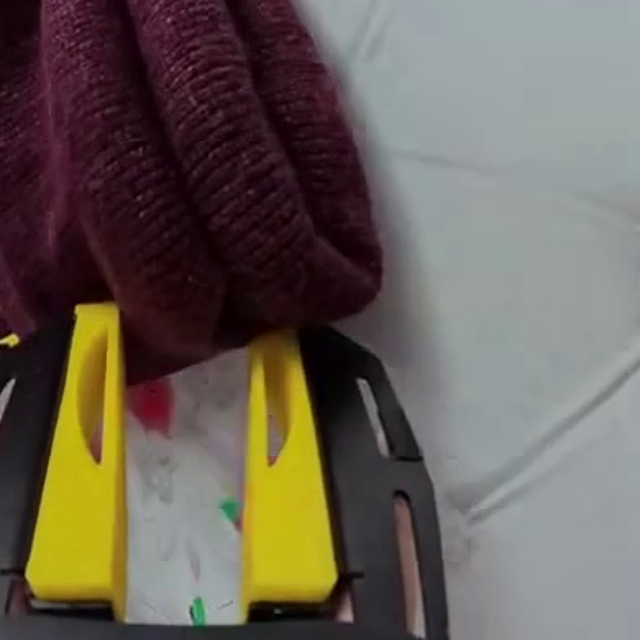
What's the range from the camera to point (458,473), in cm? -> 12.9 centimeters
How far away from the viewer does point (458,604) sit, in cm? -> 13.3 centimeters
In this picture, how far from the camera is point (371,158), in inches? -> 5.0 inches
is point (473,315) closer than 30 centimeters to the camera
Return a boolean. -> True
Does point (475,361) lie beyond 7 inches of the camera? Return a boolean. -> False
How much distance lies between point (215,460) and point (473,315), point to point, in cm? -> 13.3 centimeters
